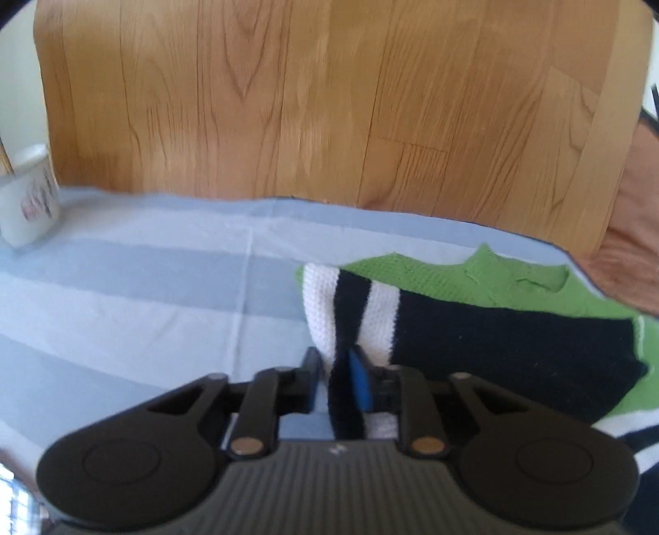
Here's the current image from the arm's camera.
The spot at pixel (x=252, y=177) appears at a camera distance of thirty centimetres.
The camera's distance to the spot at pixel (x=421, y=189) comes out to thirty-one centimetres.
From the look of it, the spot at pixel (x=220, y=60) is twenty-two centimetres from the camera.
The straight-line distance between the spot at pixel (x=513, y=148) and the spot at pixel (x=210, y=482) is thirty-six centimetres.
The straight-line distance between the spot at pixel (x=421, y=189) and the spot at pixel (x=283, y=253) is sixteen centimetres.
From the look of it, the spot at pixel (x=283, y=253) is twenty-five centimetres from the camera.
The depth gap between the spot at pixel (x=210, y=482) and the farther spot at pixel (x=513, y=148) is twenty-three centimetres.
